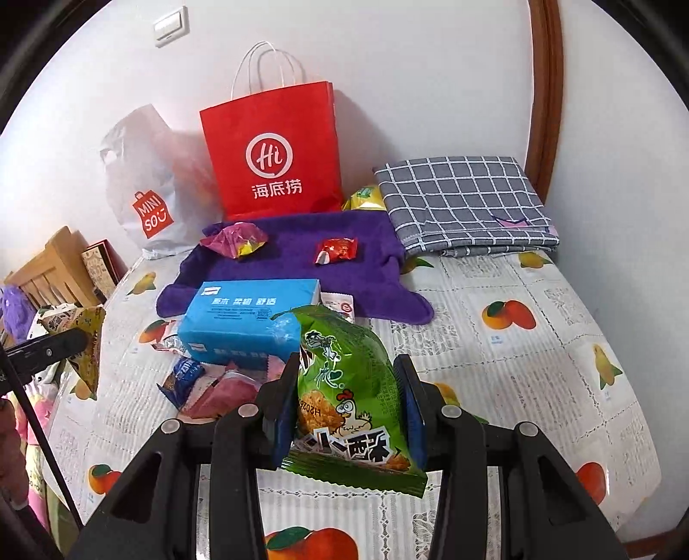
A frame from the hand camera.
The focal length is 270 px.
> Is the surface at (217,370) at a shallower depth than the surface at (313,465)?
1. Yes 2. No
2
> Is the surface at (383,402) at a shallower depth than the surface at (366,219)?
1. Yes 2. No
1
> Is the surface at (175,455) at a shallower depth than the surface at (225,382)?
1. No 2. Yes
2
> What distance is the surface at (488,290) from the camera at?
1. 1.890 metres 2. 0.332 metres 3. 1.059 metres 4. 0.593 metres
2
